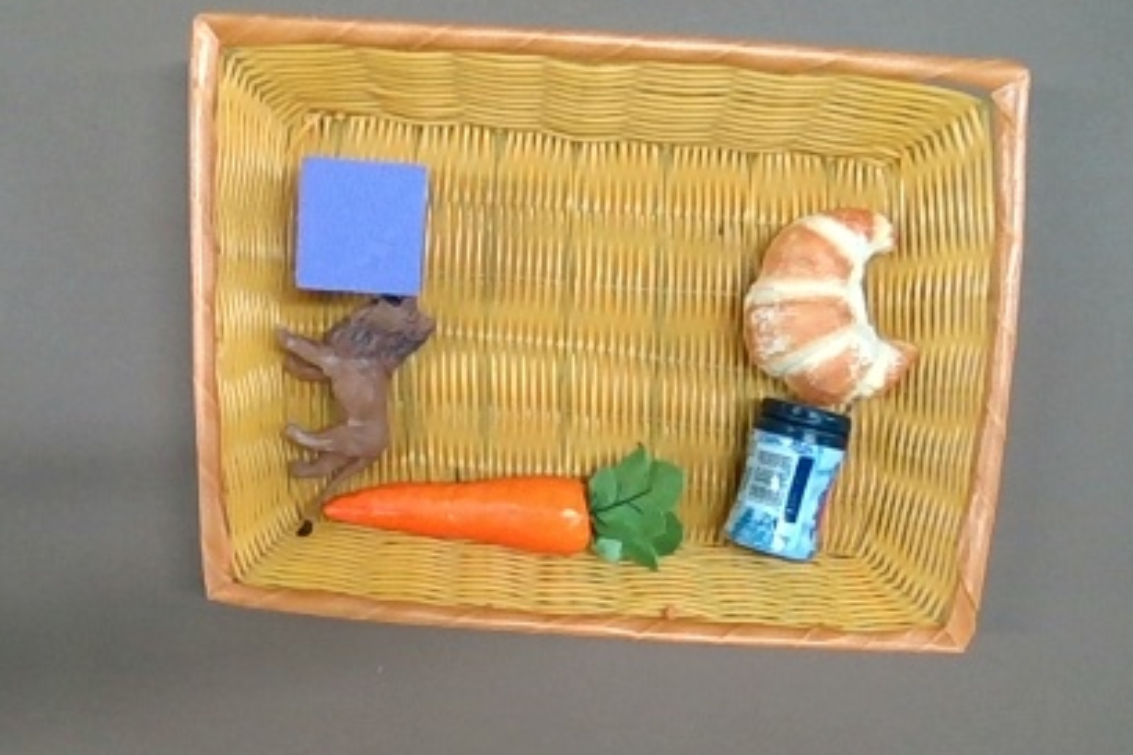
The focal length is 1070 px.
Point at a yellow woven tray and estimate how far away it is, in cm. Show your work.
Location: (614, 178)
Edge pixels: (193, 311), (1010, 358)
Size in the image = √((1010 − 193)² + (358 − 311)²) = 818 px
True size ≈ 39.4 cm
Distance = focal length × true size ÷ size in the image = 1070 × 39.4 ÷ 818 = 51.5 cm
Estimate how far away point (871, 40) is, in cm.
55.3
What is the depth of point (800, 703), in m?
0.61
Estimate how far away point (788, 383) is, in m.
0.55
